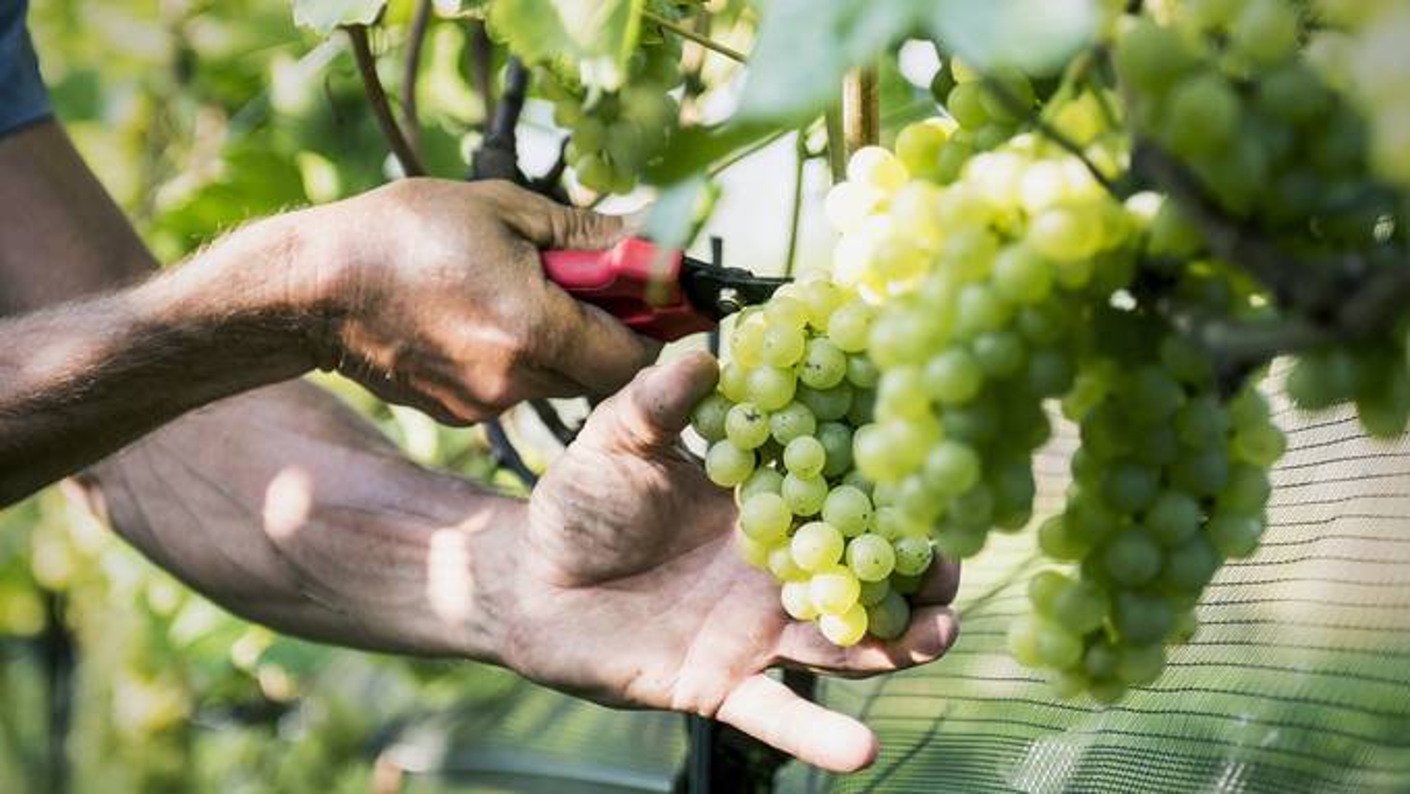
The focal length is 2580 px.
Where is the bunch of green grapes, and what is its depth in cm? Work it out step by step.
Position in the image: (1145, 513)
Edge pixels: (1083, 691), (1199, 351)
Span in the image = sqrt((1199 - 1083)^2 + (691 - 351)^2) = 359 px
Physical span ≈ 12.4 cm
Depth = focal length * physical span / span in the image = 2580 * 12.4 / 359 = 89.1 cm
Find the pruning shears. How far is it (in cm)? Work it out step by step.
Position in the image: (658, 287)
Edge pixels: (544, 272), (766, 299)
Span in the image = sqrt((766 - 544)^2 + (299 - 272)^2) = 224 px
Physical span ≈ 10.3 cm
Depth = focal length * physical span / span in the image = 2580 * 10.3 / 224 = 118.6 cm
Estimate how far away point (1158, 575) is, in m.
0.89
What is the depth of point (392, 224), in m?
1.21
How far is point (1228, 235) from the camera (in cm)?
79.3
